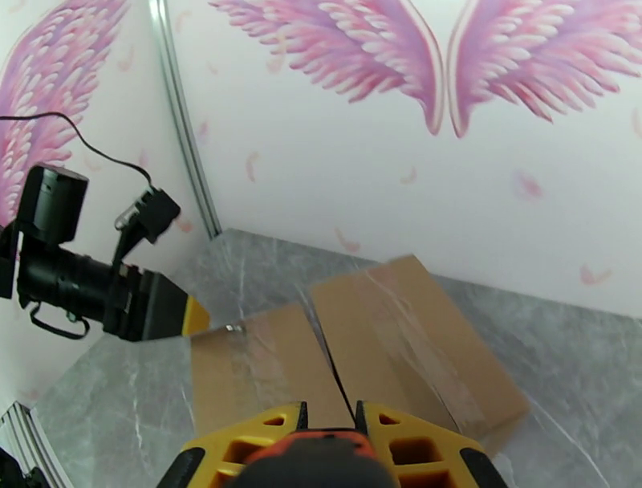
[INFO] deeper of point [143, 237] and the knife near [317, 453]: Point [143, 237].
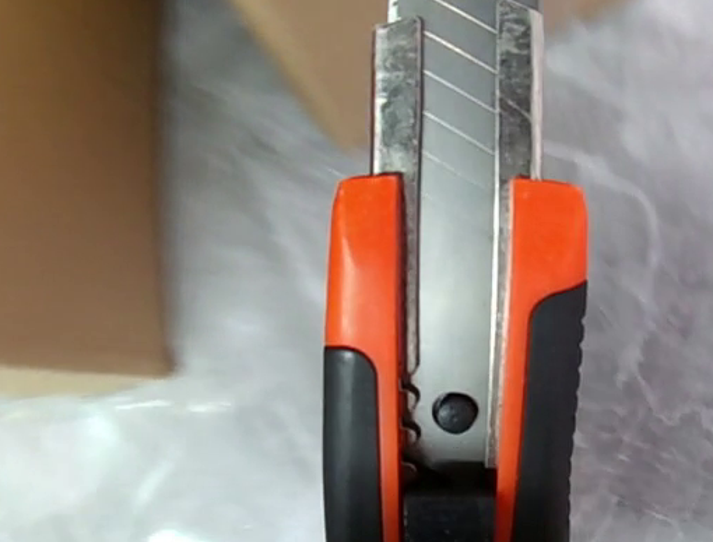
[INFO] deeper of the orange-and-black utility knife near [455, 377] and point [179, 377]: Point [179, 377].
